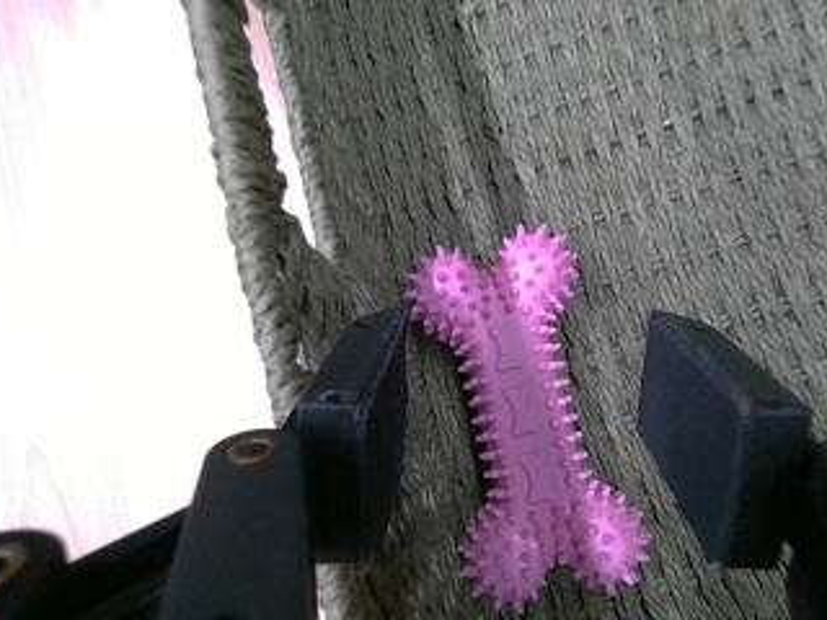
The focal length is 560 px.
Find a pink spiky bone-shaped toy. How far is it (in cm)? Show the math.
Position in the image: (556, 520)
Endpoints: (496, 265), (557, 563)
Span in pixels = sqrt((557 - 496)^2 + (563 - 265)^2) = 304 px
Real span: about 9.5 cm
Depth = focal length * real span / span in pixels = 560 * 9.5 / 304 = 17.5 cm
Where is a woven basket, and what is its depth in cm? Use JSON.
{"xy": [758, 148], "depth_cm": 20.8}
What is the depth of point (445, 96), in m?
0.23
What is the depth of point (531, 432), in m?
0.17
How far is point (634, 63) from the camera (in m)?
0.22
